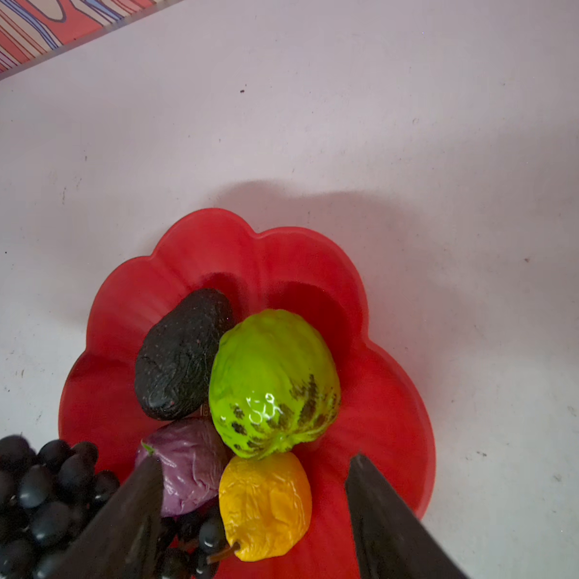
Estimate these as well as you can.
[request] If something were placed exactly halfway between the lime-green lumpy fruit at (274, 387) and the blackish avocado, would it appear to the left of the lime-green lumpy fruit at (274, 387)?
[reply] yes
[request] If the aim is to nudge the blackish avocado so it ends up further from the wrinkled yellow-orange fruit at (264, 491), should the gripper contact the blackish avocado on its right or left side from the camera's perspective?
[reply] right
